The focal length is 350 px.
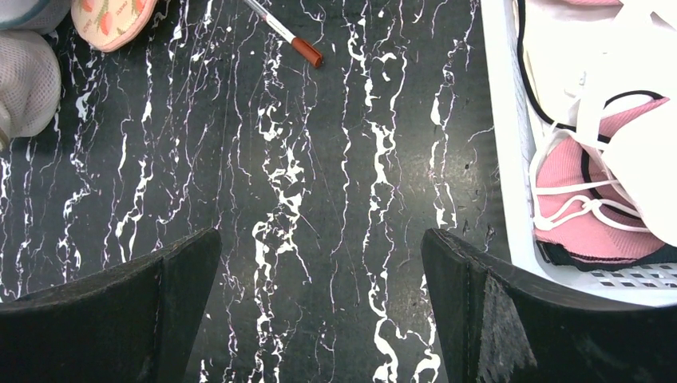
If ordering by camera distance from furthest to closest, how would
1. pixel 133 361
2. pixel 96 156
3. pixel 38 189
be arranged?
pixel 38 189
pixel 96 156
pixel 133 361

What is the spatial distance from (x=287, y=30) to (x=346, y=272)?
0.27 meters

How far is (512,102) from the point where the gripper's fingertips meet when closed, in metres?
0.16

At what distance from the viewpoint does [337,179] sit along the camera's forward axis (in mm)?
364

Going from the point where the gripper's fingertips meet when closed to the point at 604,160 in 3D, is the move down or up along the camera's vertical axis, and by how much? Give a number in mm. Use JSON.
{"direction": "up", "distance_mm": 40}

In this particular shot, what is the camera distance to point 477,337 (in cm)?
9.4

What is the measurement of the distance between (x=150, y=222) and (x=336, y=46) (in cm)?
31.7

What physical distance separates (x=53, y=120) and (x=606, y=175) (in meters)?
0.68

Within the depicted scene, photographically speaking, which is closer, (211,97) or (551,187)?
(551,187)

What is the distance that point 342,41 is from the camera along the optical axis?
370 millimetres

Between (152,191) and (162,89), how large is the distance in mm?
134

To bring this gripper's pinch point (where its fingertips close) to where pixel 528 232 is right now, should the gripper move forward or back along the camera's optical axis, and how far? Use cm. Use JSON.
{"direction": "forward", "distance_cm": 6.6}

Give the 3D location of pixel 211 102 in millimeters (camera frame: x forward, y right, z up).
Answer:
(421, -155, 113)

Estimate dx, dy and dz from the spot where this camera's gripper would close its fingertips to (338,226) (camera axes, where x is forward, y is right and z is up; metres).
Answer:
(0.212, 0.007, -0.015)

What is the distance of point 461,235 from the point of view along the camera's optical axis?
1.055 feet

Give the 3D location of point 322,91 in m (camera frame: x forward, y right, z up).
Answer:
(0.374, -0.018, 0.112)

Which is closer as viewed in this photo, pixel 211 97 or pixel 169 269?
pixel 169 269

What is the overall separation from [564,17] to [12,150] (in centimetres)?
74.8

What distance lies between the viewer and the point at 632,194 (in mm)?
222

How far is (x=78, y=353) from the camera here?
6.5cm

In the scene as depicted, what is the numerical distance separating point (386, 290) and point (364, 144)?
0.489 ft

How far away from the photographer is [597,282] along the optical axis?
216 mm

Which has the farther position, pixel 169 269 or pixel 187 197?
pixel 187 197

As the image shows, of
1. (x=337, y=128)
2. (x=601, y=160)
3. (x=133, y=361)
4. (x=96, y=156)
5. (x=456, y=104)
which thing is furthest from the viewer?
(x=96, y=156)

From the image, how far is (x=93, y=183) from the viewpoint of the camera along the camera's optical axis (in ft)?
1.57

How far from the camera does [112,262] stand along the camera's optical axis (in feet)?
1.51

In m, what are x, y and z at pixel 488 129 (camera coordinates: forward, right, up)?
(0.318, 0.138, 0.060)
